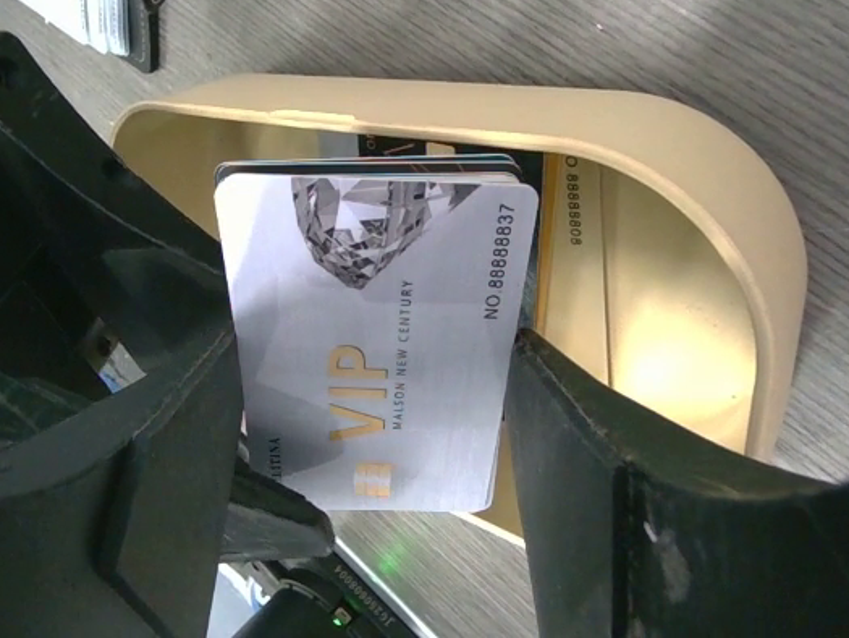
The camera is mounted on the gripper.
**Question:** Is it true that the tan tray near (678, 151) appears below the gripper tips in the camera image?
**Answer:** No.

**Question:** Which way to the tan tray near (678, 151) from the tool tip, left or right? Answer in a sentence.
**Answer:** To center on the tan tray near (678, 151), the arm must translate right.

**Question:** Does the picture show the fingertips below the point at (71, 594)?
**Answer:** No.

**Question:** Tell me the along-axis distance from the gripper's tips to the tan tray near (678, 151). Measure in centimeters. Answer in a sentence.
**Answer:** Only counting the approach direction, the tan tray near (678, 151) is forward of the fingertip plane by 0.9 cm.

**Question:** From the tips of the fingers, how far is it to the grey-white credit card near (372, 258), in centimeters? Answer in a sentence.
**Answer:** The gap between the jaw tips and the grey-white credit card near (372, 258) is about 3.0 cm.

